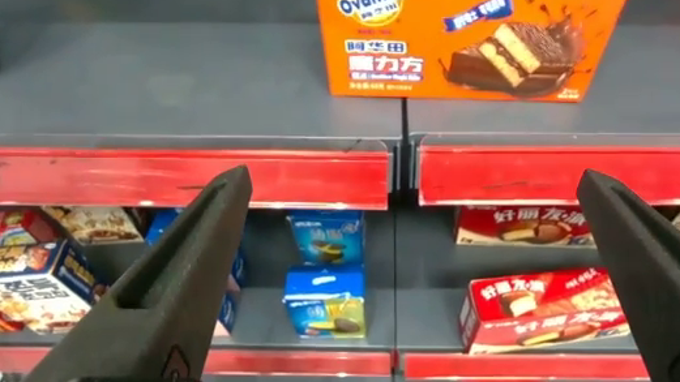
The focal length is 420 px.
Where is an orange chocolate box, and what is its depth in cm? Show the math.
Pixel: (474, 25)
Opposite edges: (321, 31), (614, 31)
Apparent size = 614 − 321 = 293 px
Physical size ≈ 18.9 cm
Distance from the camera = focal length × physical size ÷ apparent size = 420 × 18.9 ÷ 293 = 27.1 cm
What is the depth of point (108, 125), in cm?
29.1
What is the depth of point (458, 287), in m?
0.661
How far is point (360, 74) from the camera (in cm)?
30.4
